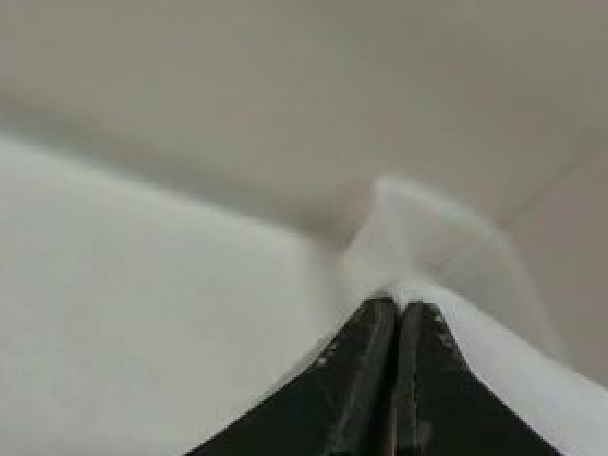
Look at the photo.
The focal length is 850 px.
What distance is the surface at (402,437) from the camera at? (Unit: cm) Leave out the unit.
8.8

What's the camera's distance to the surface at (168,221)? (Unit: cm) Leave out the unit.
80.2

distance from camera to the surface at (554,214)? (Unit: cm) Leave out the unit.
104.2

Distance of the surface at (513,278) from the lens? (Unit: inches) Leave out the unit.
41.2

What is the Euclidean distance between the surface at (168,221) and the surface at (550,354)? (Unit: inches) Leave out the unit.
18.9

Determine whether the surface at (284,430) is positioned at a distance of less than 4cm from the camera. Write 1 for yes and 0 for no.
0

